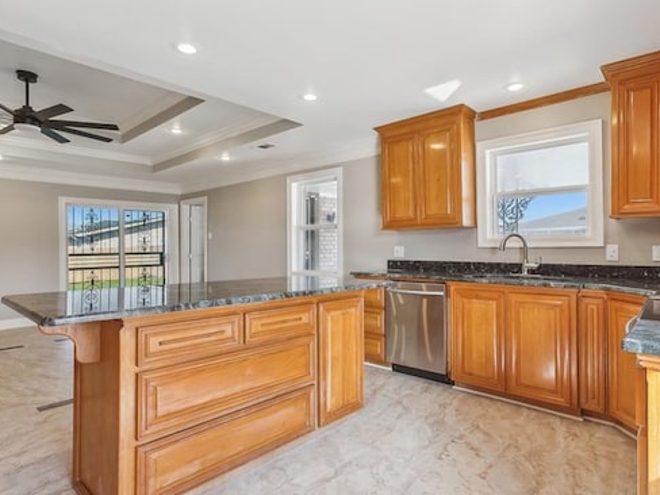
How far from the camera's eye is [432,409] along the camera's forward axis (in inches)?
115

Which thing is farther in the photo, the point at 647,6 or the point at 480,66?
the point at 480,66

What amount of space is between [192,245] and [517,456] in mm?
6696

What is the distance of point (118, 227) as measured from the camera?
720cm

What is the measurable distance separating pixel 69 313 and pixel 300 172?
417 cm

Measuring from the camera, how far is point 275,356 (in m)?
2.26

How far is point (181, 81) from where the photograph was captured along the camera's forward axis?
3018mm

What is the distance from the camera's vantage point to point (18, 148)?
5310mm

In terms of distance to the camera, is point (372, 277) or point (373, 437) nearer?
point (373, 437)

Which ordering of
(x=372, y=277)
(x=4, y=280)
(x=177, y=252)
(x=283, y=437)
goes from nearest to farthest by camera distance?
(x=283, y=437) → (x=372, y=277) → (x=4, y=280) → (x=177, y=252)

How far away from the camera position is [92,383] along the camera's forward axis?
1.92 meters

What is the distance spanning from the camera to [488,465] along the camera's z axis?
7.03 ft

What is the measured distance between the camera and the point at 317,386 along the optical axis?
8.23 feet

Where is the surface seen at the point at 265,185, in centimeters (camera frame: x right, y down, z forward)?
(-94, -91, 603)

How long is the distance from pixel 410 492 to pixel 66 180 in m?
6.86

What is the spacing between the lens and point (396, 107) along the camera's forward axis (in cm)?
352

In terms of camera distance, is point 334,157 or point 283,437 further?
point 334,157

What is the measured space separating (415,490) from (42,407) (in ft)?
8.92

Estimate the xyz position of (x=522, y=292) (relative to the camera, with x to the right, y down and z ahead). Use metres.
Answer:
(1.40, 0.33, 2.88)

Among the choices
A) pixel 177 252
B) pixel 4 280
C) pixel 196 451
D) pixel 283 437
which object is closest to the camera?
pixel 196 451

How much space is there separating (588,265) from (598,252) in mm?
125

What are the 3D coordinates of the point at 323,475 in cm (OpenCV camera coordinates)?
(-3, 117, 210)

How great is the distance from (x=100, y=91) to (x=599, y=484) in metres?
4.83
